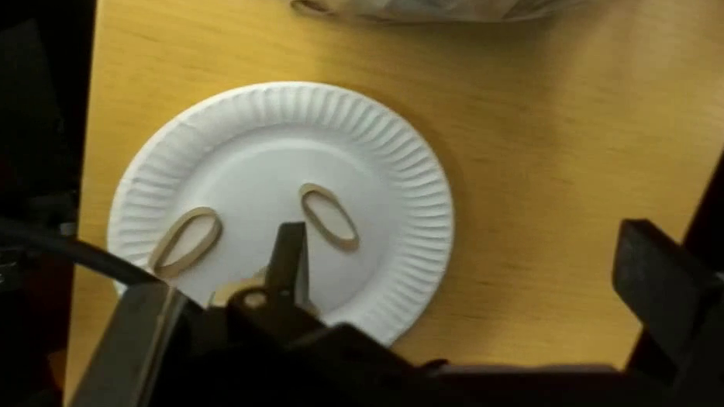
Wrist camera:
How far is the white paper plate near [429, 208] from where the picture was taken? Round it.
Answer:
40cm
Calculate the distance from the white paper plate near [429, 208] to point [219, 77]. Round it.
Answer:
16cm
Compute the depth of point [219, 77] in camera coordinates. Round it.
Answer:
34cm
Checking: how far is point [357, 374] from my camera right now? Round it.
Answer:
9cm
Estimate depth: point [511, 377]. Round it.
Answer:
10cm
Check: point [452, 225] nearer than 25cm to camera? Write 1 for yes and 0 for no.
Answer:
0
